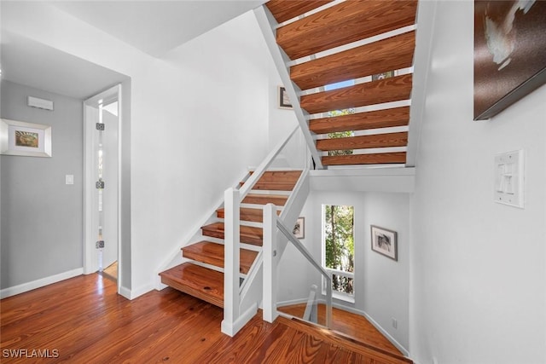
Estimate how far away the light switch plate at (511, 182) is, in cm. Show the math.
Edges: (512, 151), (513, 206)
Physical span ≈ 15.4 cm
Apparent span = √((513 − 512)² + (206 − 151)²) = 55 px
Focal length ≈ 230 px
Depth = focal length × physical span ÷ apparent span = 230 × 15.4 ÷ 55 = 64.4 cm
